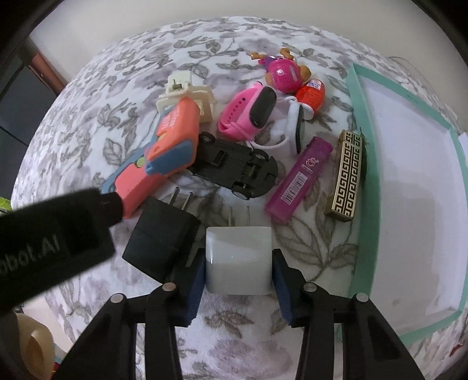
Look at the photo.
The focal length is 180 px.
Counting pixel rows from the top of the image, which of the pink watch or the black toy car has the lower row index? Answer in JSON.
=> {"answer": "the pink watch"}
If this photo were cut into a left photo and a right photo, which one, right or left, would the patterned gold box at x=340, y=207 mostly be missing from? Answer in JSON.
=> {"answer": "left"}
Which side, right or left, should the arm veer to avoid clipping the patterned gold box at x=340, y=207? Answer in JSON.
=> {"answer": "left"}
